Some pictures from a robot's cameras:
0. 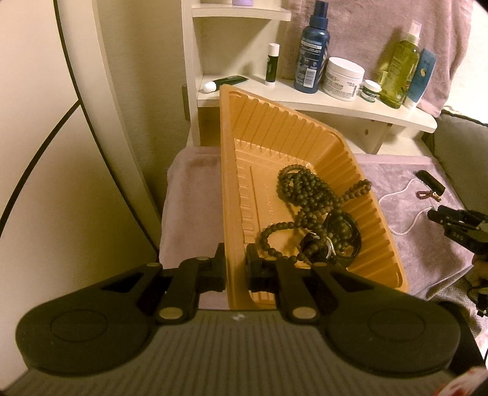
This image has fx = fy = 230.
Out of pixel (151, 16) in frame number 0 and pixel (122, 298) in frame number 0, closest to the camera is pixel (122, 298) in frame number 0.
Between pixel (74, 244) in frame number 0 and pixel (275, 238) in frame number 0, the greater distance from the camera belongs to pixel (74, 244) in frame number 0.
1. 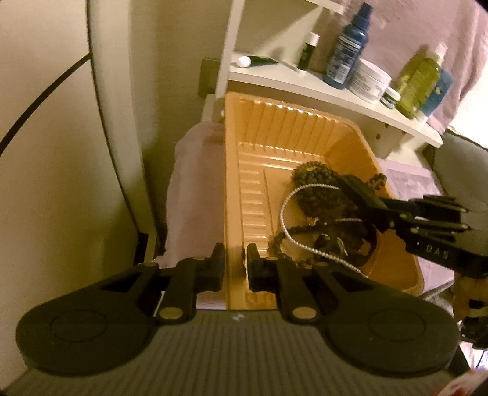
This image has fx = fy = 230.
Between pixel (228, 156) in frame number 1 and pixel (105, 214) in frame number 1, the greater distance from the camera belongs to pixel (105, 214) in frame number 1.
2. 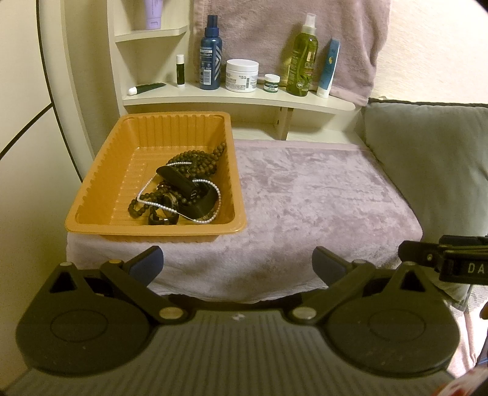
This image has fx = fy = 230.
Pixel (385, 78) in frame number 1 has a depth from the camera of 10.6in.
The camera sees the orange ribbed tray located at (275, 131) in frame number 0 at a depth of 12.1in.
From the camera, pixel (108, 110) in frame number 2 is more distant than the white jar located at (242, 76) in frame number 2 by 3.7in.
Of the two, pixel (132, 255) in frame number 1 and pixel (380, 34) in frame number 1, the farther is pixel (132, 255) in frame number 1.
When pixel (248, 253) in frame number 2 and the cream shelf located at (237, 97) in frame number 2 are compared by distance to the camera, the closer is pixel (248, 253) in frame number 2.
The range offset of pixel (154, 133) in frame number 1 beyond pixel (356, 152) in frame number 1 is 6.4in.
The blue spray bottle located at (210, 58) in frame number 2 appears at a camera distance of 14.3in.
